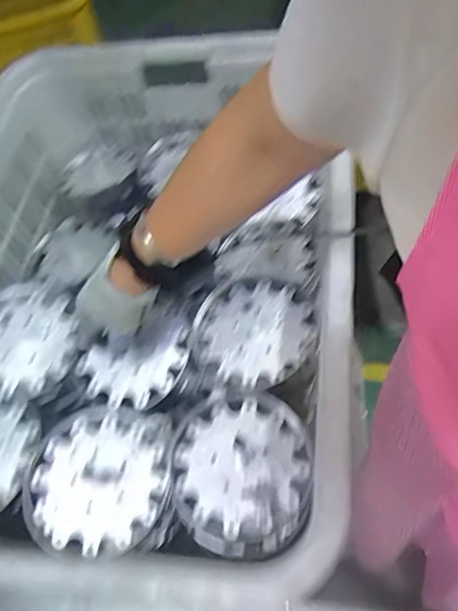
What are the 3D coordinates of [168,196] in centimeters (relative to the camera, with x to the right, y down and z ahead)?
(-5.5, -10.0, 47.9)

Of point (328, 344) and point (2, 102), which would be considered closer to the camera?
point (328, 344)

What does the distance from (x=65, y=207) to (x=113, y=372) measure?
526 mm

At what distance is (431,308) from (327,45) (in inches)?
5.59

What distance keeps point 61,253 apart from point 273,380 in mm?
526

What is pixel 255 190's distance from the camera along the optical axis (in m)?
0.442

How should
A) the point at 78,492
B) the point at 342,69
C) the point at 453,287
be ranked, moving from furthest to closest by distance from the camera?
the point at 78,492
the point at 342,69
the point at 453,287

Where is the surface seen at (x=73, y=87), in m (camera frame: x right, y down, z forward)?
(-0.306, -0.429, 1.053)

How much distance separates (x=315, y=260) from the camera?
0.807 metres

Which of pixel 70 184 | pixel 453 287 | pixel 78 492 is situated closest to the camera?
pixel 453 287

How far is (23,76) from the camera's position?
3.270 feet

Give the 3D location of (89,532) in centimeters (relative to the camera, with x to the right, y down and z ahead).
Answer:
(-15.8, 25.9, 57.8)

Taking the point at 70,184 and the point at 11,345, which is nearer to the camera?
the point at 11,345

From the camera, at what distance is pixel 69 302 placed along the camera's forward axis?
781mm

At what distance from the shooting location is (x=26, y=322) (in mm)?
754

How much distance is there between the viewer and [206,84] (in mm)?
945

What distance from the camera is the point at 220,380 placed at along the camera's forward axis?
0.638 metres

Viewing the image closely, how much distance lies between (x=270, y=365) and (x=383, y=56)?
17.53 inches

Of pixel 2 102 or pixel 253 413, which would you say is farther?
pixel 2 102

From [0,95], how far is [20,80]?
0.055m

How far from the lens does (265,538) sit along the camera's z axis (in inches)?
20.53

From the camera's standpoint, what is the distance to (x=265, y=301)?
0.685m

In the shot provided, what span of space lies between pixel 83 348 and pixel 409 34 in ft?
1.982
